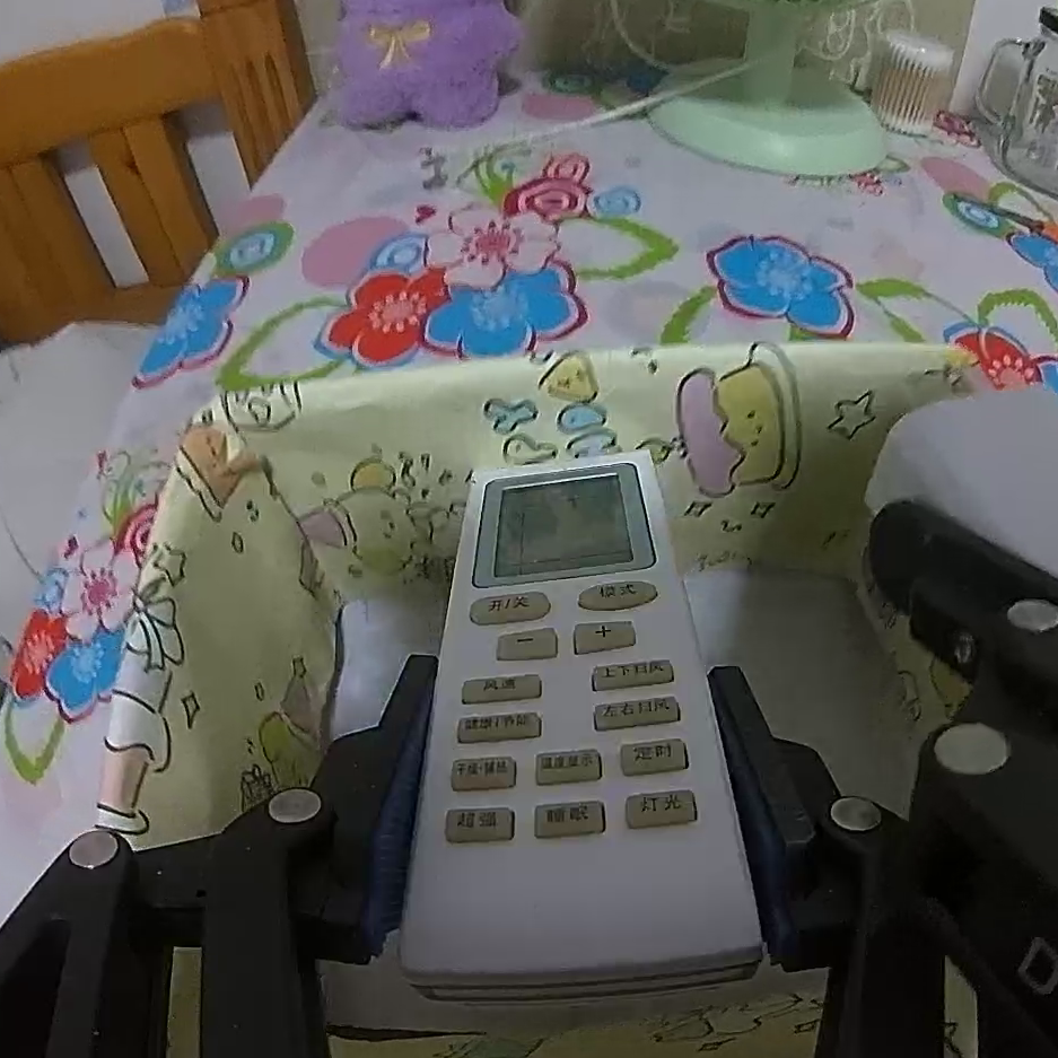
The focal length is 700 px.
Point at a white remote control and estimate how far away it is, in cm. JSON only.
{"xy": [576, 853], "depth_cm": 8.0}
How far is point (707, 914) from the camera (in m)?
0.071
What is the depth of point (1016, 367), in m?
0.284
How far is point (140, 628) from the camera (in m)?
0.112
